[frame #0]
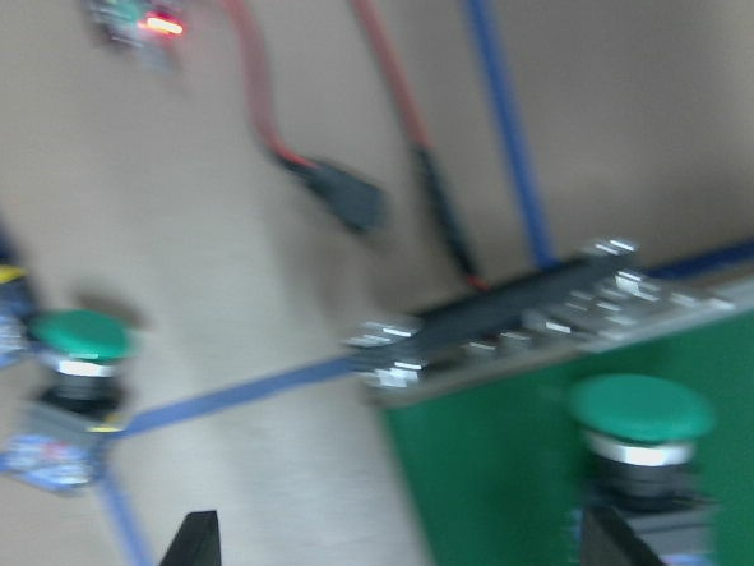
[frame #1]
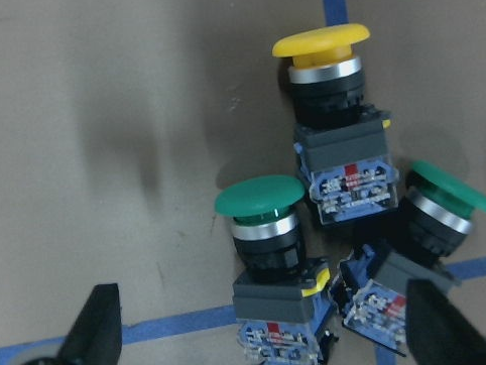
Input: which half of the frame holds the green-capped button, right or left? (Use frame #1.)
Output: Right
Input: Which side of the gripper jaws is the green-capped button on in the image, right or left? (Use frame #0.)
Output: Right
